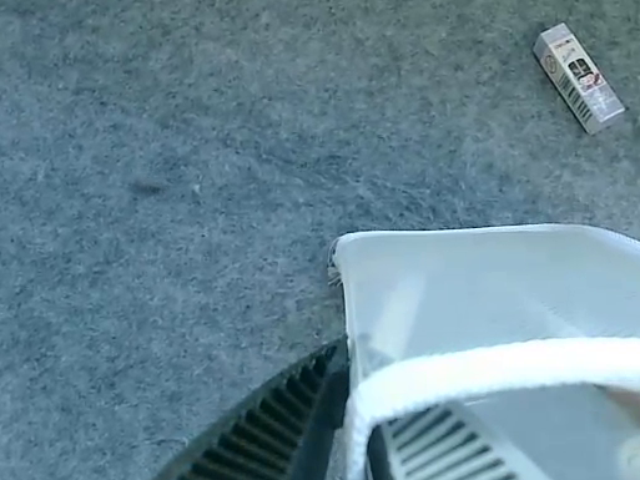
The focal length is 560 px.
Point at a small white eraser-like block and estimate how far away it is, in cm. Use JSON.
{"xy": [579, 77], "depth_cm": 29.1}
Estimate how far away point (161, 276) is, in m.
0.288
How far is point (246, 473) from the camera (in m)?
0.096
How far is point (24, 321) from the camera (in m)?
0.285
